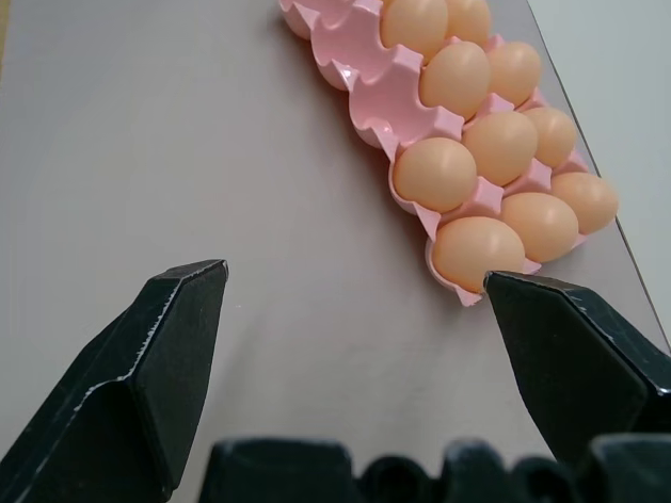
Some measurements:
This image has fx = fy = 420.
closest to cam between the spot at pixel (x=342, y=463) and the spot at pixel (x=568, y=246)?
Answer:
the spot at pixel (x=342, y=463)
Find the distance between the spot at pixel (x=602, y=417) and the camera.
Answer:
2.6 in
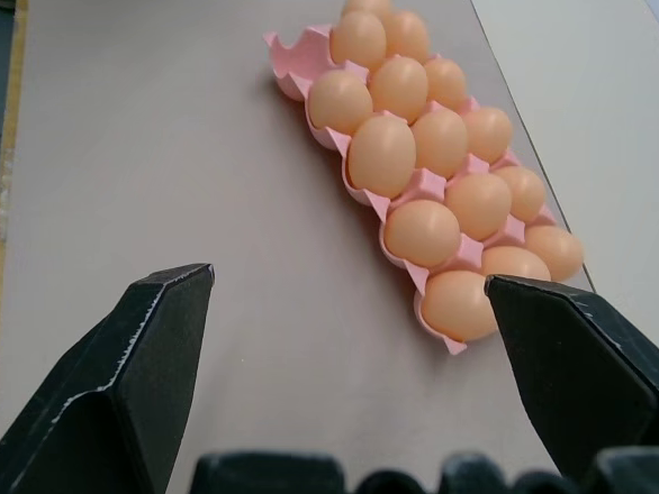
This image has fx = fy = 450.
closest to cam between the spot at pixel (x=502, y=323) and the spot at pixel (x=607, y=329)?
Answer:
the spot at pixel (x=607, y=329)
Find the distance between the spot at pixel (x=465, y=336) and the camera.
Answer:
9.3 in
